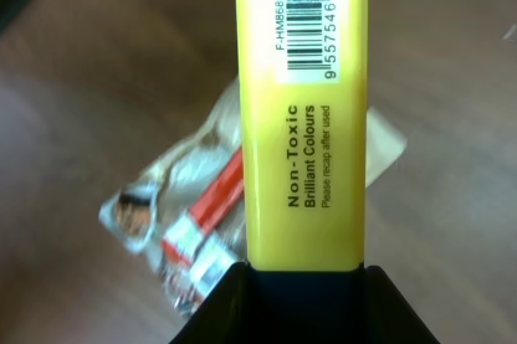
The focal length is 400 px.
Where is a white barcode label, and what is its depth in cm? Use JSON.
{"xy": [307, 6], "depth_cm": 7.4}
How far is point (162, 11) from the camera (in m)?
0.41
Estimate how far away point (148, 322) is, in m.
0.36
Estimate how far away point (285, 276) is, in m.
0.08
